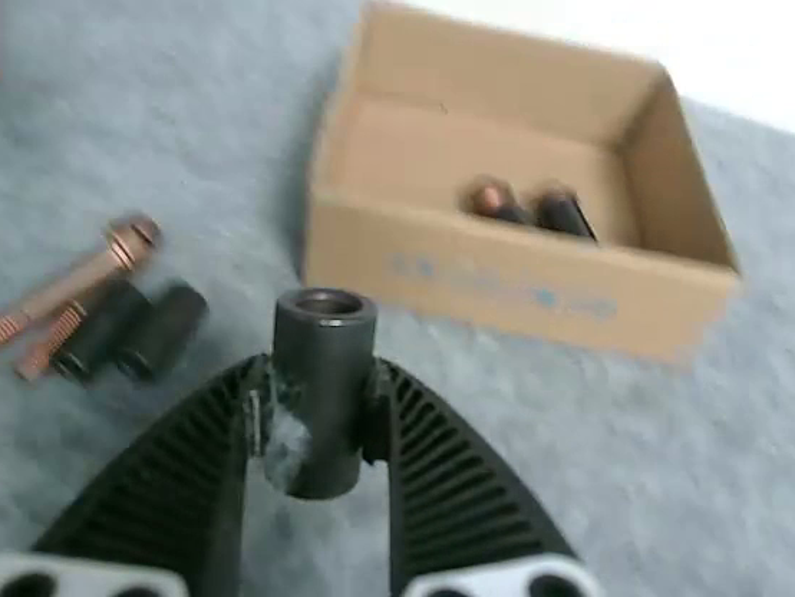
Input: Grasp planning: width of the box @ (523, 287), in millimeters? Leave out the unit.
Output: 155
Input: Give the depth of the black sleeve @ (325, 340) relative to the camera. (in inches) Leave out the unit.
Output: 4.6
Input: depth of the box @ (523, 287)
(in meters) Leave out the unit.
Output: 0.234
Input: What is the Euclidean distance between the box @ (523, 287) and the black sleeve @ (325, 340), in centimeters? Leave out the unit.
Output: 13.5
